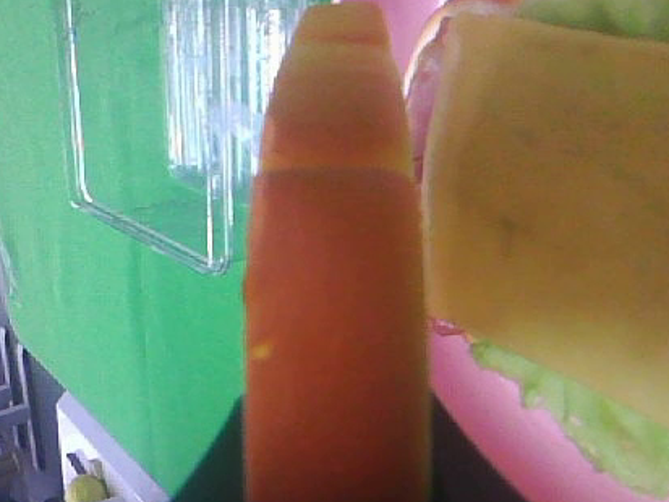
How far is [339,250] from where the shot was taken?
0.078 metres

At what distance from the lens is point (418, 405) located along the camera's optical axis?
7.9cm

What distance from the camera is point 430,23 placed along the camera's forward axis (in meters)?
0.210

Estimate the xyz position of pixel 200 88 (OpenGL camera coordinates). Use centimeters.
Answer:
(-6.0, 7.3, -35.9)

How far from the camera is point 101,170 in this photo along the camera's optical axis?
1.504ft

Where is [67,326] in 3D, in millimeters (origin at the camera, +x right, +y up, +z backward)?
(-188, -53, -570)

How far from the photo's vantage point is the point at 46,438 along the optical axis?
3.144m

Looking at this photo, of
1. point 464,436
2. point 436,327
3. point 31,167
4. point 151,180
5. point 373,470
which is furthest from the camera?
point 31,167

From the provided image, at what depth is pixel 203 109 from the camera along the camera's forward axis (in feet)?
1.182

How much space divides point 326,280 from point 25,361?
131.79 inches

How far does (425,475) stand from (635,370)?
111 millimetres

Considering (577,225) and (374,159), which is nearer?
(374,159)

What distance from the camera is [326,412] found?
76 mm

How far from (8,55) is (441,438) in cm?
54.0

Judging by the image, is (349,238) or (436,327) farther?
(436,327)

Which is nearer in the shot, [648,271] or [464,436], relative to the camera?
[464,436]

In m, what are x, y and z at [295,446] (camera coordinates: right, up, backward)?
(-0.004, -0.018, -0.077)

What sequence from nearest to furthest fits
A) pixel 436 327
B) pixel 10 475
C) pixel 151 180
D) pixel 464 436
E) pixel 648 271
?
pixel 464 436 < pixel 648 271 < pixel 436 327 < pixel 151 180 < pixel 10 475

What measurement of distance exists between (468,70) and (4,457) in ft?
11.959

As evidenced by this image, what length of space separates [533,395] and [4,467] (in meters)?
3.591

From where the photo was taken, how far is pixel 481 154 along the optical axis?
0.194 metres

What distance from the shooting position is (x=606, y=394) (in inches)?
7.29

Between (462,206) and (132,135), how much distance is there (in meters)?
0.266
